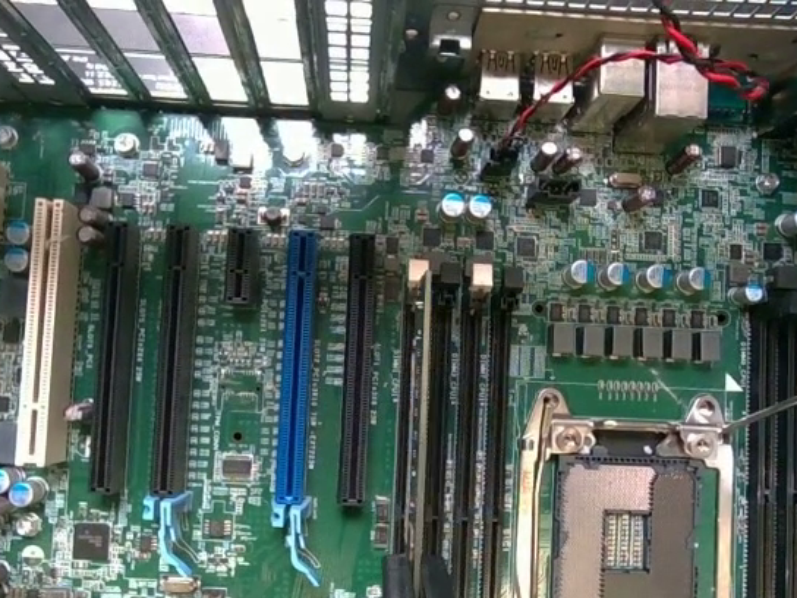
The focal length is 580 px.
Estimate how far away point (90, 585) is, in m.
0.194
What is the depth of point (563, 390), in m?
0.203
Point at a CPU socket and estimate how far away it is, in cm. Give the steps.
Location: (627, 531)
Edges: (516, 516), (733, 524)
Span in pixels = sqrt((733 - 516)^2 + (524 - 516)^2) = 217 px
Actual span ≈ 7.8 cm
Depth = focal length * actual span / span in pixels = 580 * 7.8 / 217 = 20.8 cm
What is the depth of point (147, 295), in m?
0.200
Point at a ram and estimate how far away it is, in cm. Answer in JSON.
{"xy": [419, 396], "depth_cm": 18.5}
